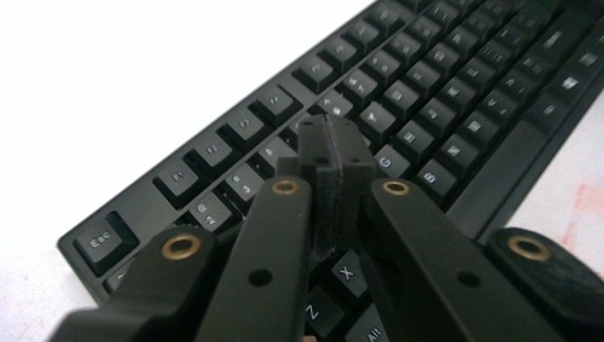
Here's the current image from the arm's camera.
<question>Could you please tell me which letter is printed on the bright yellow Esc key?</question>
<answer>The Esc key is actually black, not bright yellow, and it is labelled "ESC".</answer>
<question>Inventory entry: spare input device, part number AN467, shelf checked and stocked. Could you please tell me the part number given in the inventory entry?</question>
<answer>The part number given in the entry is AN467.</answer>
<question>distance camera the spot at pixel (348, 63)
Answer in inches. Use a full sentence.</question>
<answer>Looking through the camera, the spot at pixel (348, 63) is about 6.3 inches away.</answer>
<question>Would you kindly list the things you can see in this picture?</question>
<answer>I can see a black computer keyboard, a dark gripper with brass-coloured fittings, and a pale surface with faint reddish marks.</answer>
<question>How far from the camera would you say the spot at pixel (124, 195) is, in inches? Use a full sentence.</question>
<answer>The spot at pixel (124, 195) sits 5.1 inches from the camera.</answer>
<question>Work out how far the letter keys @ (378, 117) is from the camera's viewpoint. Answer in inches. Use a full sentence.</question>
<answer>The picture puts the letter keys @ (378, 117) at a depth of 5.8 inches.</answer>
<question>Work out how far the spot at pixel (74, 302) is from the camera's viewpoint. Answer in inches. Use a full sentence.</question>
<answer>The distance between the camera and the spot at pixel (74, 302) comes out to 5.0 inches.</answer>
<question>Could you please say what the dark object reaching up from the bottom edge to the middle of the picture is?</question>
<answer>A robot's or hand-held gripper</answer>
